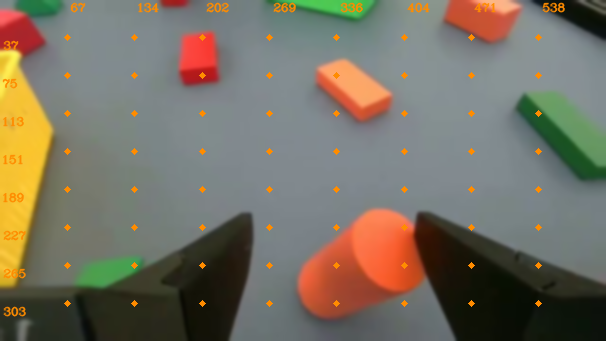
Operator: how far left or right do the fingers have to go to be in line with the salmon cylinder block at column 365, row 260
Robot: right: 0.9 cm
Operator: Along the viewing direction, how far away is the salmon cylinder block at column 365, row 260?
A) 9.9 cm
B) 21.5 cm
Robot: A
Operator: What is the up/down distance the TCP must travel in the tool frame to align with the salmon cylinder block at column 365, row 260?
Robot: down: 0.6 cm
